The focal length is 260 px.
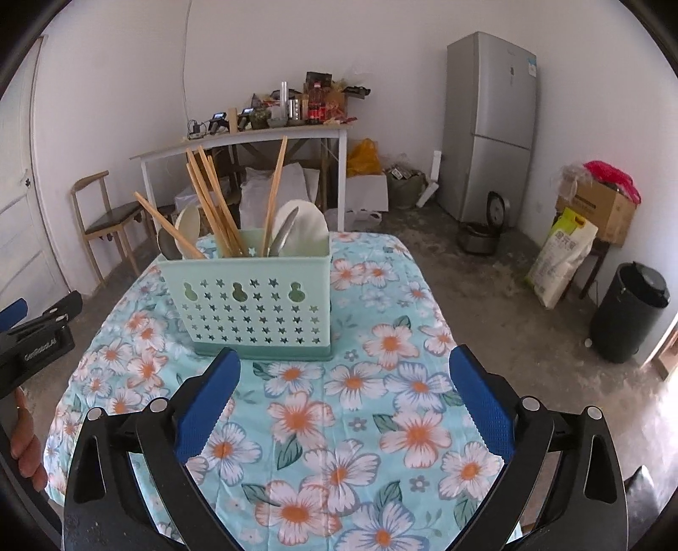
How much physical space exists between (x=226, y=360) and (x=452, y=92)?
89.86 inches

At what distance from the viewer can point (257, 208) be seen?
1508 millimetres

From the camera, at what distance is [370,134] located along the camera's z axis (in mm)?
1887

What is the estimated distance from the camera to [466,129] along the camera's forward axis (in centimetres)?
151.0

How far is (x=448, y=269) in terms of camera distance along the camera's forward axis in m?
1.32

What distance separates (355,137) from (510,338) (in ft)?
5.93

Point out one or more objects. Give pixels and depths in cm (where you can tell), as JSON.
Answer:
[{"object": "black bin", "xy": [632, 314]}, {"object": "floral tablecloth", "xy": [352, 382], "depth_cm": 26.1}, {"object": "grey fridge", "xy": [492, 123], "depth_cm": 139.2}, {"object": "mint-green perforated utensil holder", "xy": [254, 297], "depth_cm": 22.6}]

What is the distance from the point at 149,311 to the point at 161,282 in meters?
0.08

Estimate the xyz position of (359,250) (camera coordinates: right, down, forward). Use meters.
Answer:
(0.024, -0.052, 0.456)

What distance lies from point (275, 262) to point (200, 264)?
0.234 ft

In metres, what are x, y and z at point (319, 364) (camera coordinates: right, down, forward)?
(-0.029, 0.093, 0.279)

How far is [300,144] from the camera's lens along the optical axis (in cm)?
182.7

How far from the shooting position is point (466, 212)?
5.739ft

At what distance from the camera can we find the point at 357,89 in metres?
1.58

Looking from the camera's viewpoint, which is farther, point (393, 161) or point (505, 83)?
point (393, 161)

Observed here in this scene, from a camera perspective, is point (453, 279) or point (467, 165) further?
point (467, 165)

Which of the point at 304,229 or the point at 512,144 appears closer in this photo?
the point at 304,229

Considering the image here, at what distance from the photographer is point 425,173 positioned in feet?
6.79
